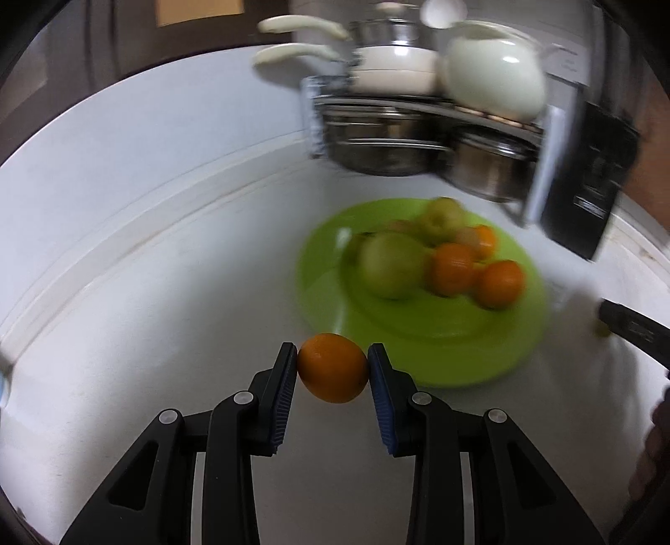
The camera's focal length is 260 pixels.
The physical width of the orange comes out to 0.035 m.
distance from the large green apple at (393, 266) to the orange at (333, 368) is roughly 0.088 m
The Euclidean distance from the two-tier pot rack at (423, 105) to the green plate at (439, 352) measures 0.301 m.
